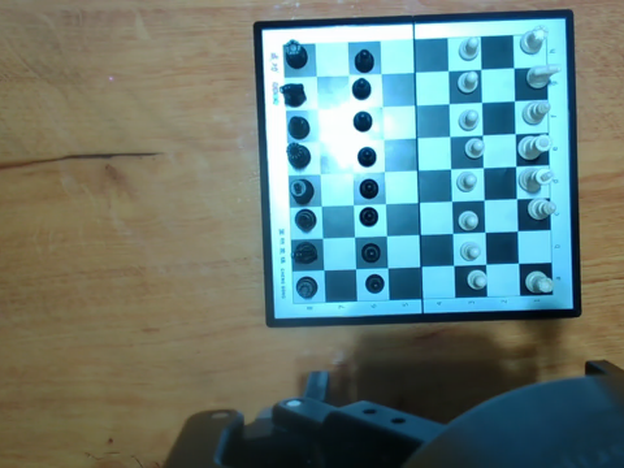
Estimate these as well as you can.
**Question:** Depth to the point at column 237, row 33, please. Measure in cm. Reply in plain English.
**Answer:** In camera coordinates, the point at column 237, row 33 has a depth of 42.8 centimeters.

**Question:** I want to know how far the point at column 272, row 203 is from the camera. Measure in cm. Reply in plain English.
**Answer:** Seen from the camera, the point at column 272, row 203 lies at a depth of 41.3 centimeters.

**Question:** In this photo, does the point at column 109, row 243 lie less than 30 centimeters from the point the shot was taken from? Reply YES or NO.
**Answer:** NO

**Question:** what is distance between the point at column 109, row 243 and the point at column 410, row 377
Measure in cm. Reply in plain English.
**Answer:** The vector from the point at column 109, row 243 to the point at column 410, row 377 has a length of 23.8 centimeters.

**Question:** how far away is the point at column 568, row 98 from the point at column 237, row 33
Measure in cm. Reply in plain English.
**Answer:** The segment joining the point at column 237, row 33 and the point at column 568, row 98 has a length of 23.8 centimeters.

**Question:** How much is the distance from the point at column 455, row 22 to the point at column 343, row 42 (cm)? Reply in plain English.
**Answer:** The direct distance between the point at column 455, row 22 and the point at column 343, row 42 works out to 7.8 centimeters.

